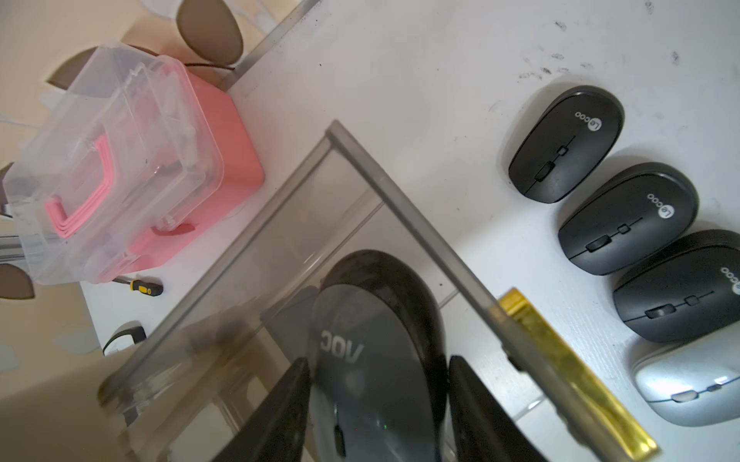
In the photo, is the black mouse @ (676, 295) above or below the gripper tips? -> above
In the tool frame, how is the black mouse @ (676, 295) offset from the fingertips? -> right by 22.7 cm; down by 4.2 cm; forward by 9.2 cm
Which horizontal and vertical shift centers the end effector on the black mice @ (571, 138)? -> right by 15.8 cm; up by 5.5 cm
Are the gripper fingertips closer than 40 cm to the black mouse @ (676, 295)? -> yes
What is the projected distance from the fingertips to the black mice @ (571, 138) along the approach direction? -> about 15.5 cm
